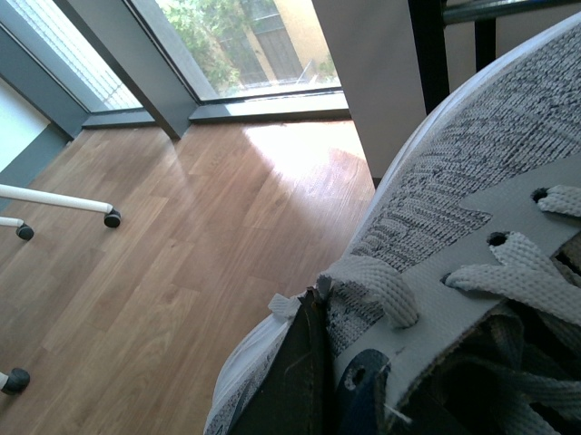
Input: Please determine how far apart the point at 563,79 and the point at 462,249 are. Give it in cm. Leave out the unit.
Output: 6
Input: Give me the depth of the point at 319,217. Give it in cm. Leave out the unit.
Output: 90
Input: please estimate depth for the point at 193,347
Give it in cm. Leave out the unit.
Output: 82
